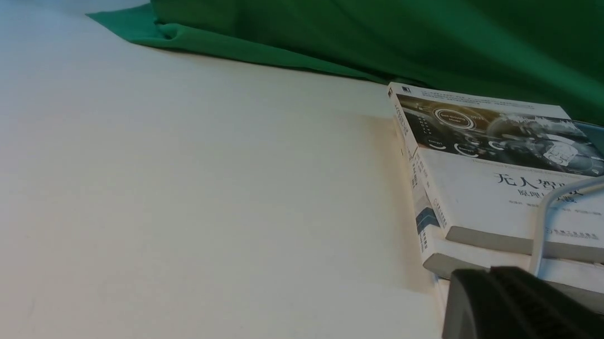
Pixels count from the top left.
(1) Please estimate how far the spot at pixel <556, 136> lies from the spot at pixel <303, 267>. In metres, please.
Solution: about 0.288 metres
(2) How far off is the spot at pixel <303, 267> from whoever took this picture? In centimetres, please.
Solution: about 32.0 centimetres
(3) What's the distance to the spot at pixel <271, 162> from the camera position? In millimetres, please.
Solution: about 422 millimetres
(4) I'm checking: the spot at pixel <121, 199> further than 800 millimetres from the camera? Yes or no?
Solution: no
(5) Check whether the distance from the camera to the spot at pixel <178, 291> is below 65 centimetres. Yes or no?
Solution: yes
